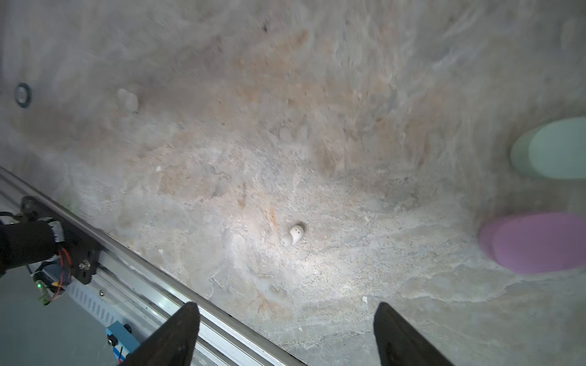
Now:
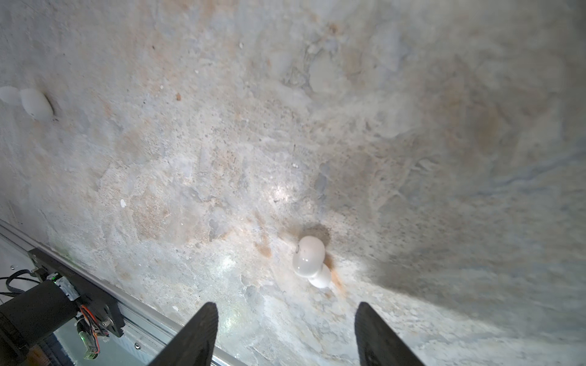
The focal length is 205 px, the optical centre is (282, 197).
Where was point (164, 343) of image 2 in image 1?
[130, 290]
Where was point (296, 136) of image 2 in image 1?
[270, 152]
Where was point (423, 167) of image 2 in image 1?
[311, 172]
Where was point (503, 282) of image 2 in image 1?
[333, 220]
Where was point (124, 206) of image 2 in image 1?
[158, 170]
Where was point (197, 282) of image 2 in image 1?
[190, 227]
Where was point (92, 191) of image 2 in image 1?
[136, 157]
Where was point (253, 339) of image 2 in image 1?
[216, 270]
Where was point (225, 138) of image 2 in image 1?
[239, 146]
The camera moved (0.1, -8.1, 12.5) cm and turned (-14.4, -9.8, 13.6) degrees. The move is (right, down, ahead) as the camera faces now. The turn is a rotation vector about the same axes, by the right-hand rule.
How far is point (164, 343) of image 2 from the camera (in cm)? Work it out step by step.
In image 1: (130, 290)
Lens distortion: small, but non-square pixels can throw off triangulation
Depth ~ 26.2 cm
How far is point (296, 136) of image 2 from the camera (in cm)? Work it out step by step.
In image 1: (270, 152)
Lens distortion: small
Corrected for the turn = (270, 152) rotated by (14.4, 9.8, -13.6) degrees = (288, 94)
Disparity in y = 94 - 136 = -42 px
Pixels from centre = 94 - 197 = -103 px
Depth = (focal length * move down - pixels from centre * move ahead) / disparity = (205 * (-8.1) - (-103) * 12.5) / (-42) = (-1660.5 - (-1287.5)) / (-42) = -373 / (-42) = 8.9 cm
